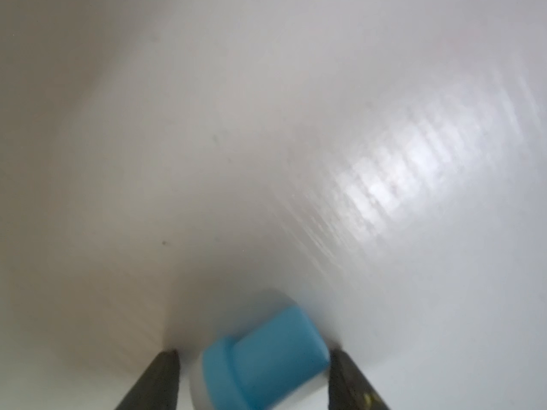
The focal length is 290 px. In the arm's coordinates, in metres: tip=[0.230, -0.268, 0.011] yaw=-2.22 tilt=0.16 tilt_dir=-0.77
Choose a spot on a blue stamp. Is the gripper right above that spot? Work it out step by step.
Blue stamp: at (269, 362)
Going straight down, the gripper lands at: (252, 365)
Offset right in the picture ≈ 0.004 m
Offset up in the picture ≈ 0.016 m
Picture right, in the arm's axes = (cos(yaw), sin(yaw)) = (cos(-2.22), sin(-2.22)) = (-0.605, -0.797)
Picture up, in the arm's axes = (-sin(yaw), cos(yaw)) = (0.797, -0.605)
Move = offset right × picture right + offset up × picture up = 0.004 × (-0.605, -0.797) + 0.016 × (0.797, -0.605) = (0.010, -0.013) m
Target = tip + move = (0.230, -0.268) + (0.010, -0.013) = (0.240, -0.281) m
Length of the move = √(0.010² + (-0.013)²) = 0.016 m
Lined up (within 0.02 m)? 0.016 < 0.02, so yes
